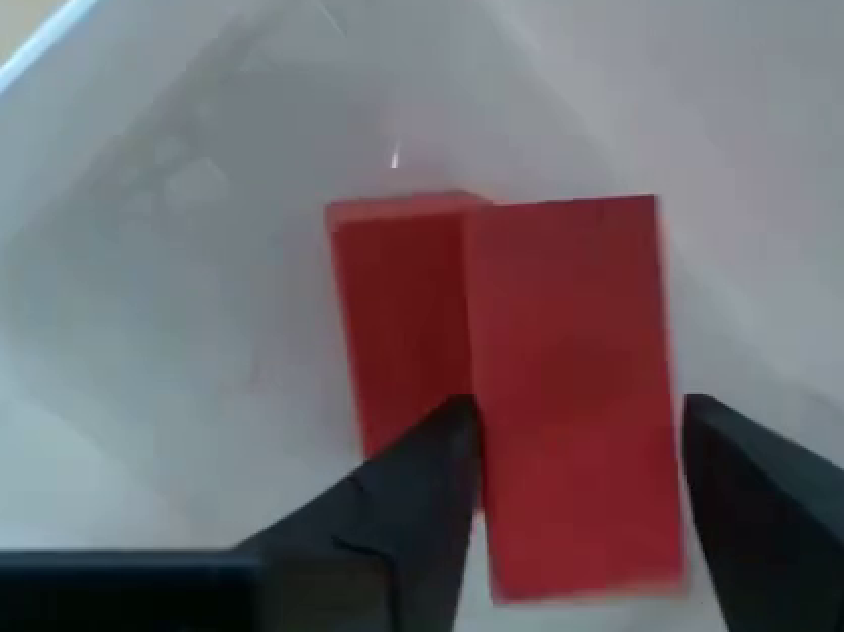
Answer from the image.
[request] How far would my fingertips travel in a straight line to get to the red block located at column 568, row 378 in centimeters?
[reply] It's 1.8 cm.
